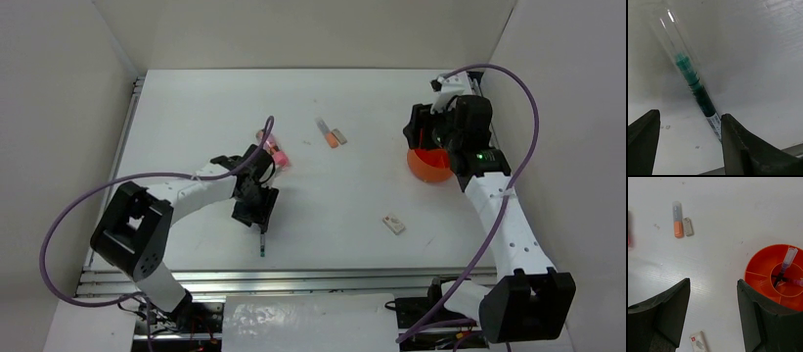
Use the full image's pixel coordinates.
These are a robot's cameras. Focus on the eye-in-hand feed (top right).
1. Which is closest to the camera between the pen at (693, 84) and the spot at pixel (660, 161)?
The pen at (693, 84).
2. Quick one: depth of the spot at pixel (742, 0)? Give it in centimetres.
Approx. 12.3 cm.
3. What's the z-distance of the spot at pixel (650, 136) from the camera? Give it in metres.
Approx. 0.121 m.
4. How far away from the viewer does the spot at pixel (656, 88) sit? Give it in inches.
Approx. 5.9 in.
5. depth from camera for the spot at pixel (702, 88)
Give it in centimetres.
Approx. 15.3 cm.
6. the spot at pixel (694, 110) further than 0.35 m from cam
No.
